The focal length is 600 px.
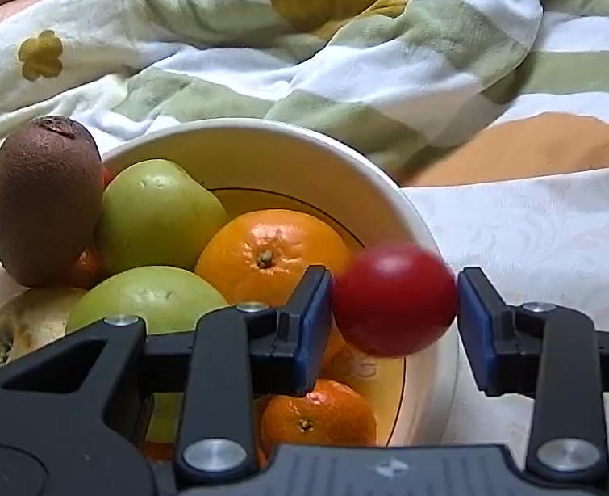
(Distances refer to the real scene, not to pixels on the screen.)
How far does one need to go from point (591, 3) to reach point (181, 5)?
0.440 metres

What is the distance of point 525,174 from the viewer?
0.390 metres

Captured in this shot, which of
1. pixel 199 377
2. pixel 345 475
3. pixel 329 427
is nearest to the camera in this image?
pixel 345 475

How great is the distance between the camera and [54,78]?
63.1cm

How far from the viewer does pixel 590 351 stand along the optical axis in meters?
0.081

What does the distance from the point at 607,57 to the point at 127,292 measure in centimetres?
49.7

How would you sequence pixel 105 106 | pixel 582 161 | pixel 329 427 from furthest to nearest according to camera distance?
pixel 105 106 > pixel 582 161 > pixel 329 427

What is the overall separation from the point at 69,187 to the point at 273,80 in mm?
405

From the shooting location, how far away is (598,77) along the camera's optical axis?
0.466m

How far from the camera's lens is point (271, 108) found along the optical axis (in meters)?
0.508

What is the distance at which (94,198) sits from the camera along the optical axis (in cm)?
19.8

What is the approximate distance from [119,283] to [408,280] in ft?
0.257

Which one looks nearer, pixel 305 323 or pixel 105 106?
pixel 305 323

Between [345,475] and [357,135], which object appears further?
[357,135]

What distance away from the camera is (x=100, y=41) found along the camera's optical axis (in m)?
0.621

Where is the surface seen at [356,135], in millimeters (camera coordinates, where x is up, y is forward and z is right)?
(83, 438, 38)

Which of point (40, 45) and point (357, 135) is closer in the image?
point (357, 135)

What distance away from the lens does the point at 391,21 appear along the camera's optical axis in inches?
18.61

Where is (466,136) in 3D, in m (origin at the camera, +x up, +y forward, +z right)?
(0.088, 0.460, 0.128)

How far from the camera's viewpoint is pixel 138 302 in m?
0.152

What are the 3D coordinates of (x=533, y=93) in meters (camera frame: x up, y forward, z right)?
(0.130, 0.478, 0.196)

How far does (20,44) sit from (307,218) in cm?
60.1

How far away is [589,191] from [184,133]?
0.178 metres
